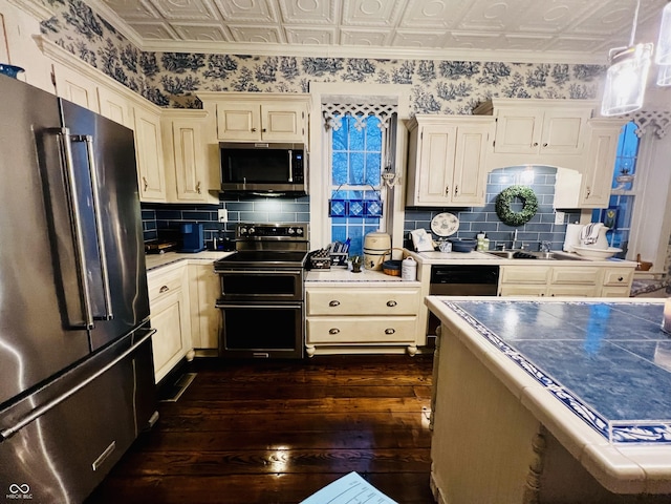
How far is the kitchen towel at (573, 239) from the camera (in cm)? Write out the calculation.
Edges: (576, 223), (570, 252)
Physical size: about 29.8 cm
Size in pixels = sqrt((576 - 570)^2 + (252 - 223)^2) = 30 px
Focal length: about 290 px
Depth = focal length * physical size / size in pixels = 290 * 29.8 / 30 = 288.1 cm
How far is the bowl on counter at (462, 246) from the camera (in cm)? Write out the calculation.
Edges: (451, 245), (476, 245)
Physical size: about 24.8 cm
Size in pixels = 476 - 451 = 25 px
Depth = focal length * physical size / size in pixels = 290 * 24.8 / 25 = 287.7 cm
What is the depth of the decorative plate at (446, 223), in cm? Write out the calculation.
Edges: (430, 224), (459, 224)
Physical size: about 30.6 cm
Size in pixels = 459 - 430 = 29 px
Depth = focal length * physical size / size in pixels = 290 * 30.6 / 29 = 306.0 cm
